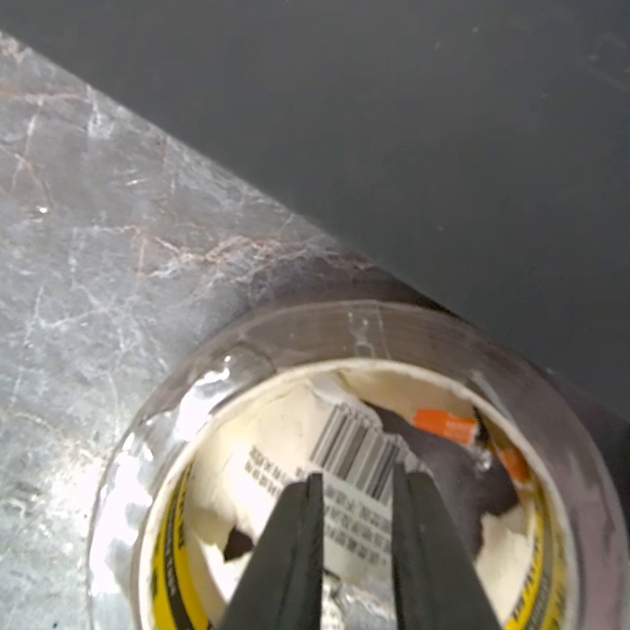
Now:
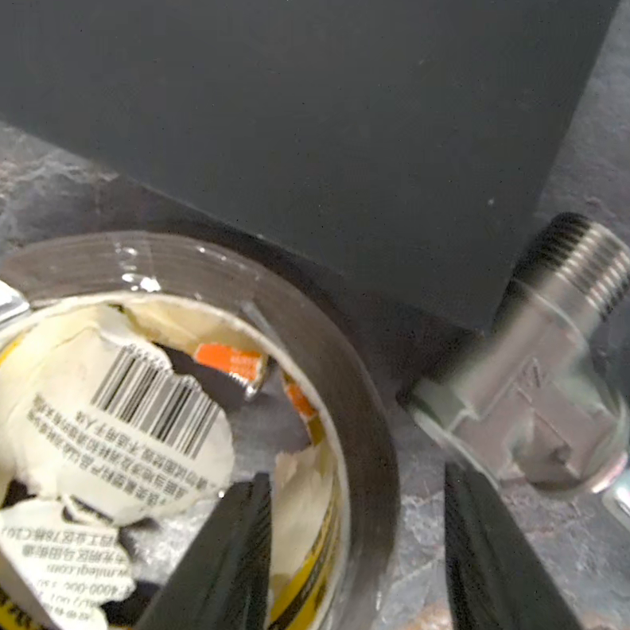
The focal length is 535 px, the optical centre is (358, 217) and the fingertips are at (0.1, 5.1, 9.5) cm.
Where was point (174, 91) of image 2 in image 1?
[473, 215]
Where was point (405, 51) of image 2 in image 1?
out of view
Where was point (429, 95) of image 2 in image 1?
out of view
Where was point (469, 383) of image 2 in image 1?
out of view
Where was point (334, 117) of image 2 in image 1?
[628, 261]
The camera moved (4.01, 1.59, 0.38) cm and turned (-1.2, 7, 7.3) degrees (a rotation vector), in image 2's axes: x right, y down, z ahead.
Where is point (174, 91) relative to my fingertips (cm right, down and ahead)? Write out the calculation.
Same point in image 1: (473, 215)
Lens distortion: small
Corrected for the turn = (473, 215) rotated by (1.2, -7, -7.3) degrees = (404, 194)
Disparity in x = 404 - 174 = 230 px
Pixels from centre = 404 - 358 = 46 px
Depth = (focal length * move right - pixels from centre * move ahead) / disparity = (535 * 4.01 - 46 * 0.38) / 230 = (2145.35 - 17.48) / 230 = 2127.87 / 230 = 9.3 cm
Right of the camera ~ -3.2 cm
Down from the camera ~ -2.0 cm
Offset = (right, down, depth) - fingertips = (-3.2, -2.0, 9.3) - (0.1, 5.1, 9.5) = (-3.3, -7.1, -0.2) cm
Would closing now pinch that exact spot? no
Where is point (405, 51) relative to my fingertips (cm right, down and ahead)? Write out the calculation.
Same point in image 1: out of view, so can't triangulate
Depth ~ 9.4 cm
Right of the camera ~ 0.8 cm
Down from the camera ~ -2.7 cm
Offset = (right, down, depth) - fingertips = (0.8, -2.7, 9.4) - (0.1, 5.1, 9.5) = (0.7, -7.8, -0.1) cm
Would closing now pinch that exact spot? no
